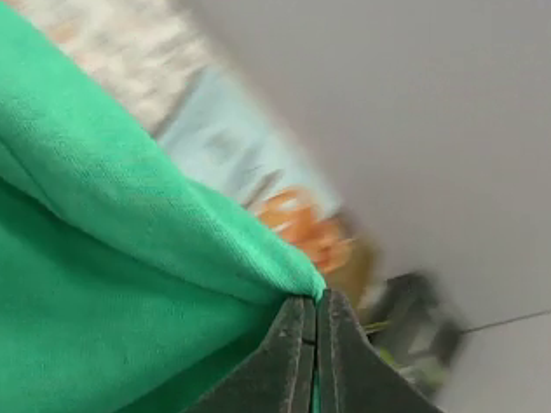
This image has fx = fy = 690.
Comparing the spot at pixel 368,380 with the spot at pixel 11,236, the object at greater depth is the spot at pixel 11,236.
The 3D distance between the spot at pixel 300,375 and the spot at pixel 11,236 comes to 10.4 centimetres.
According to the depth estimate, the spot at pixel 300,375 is 9.7 centimetres from the camera.
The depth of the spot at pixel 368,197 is 76.1 centimetres.
